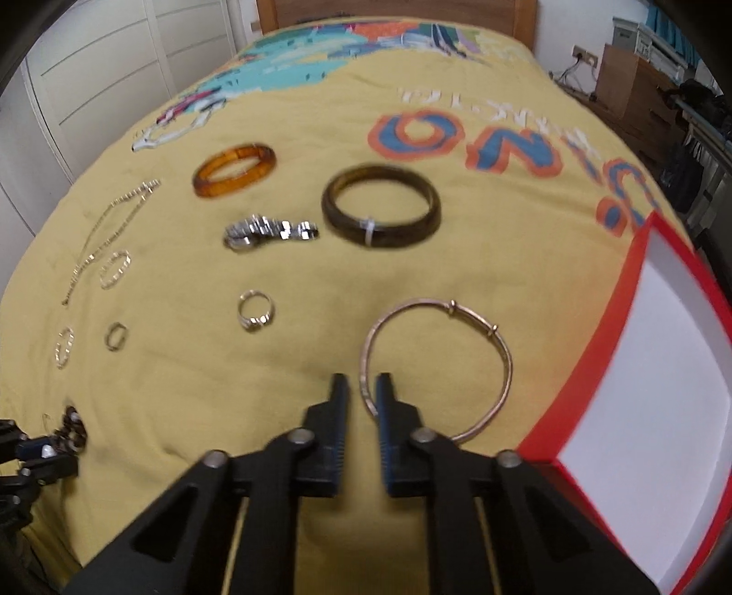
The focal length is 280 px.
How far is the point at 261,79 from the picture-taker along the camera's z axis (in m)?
0.422

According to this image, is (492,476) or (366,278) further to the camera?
(366,278)

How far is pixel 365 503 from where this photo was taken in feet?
0.291

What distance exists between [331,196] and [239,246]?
0.213ft

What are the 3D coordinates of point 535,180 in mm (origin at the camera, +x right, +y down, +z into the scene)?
(137, -101, 174)

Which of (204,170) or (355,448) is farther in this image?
(204,170)

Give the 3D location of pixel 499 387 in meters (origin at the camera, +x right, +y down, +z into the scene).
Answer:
(0.060, 0.035, 0.109)

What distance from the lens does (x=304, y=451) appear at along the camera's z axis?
0.075m

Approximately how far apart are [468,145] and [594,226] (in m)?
0.126

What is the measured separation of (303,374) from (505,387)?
88mm

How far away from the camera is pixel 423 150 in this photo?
19.7 centimetres

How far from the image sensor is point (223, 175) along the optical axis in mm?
201

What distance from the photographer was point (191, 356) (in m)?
0.121

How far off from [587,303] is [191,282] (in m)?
0.233

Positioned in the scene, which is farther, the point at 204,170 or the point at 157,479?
the point at 204,170

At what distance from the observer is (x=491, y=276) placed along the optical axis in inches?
5.34

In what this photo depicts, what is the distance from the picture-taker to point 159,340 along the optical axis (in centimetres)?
12.8
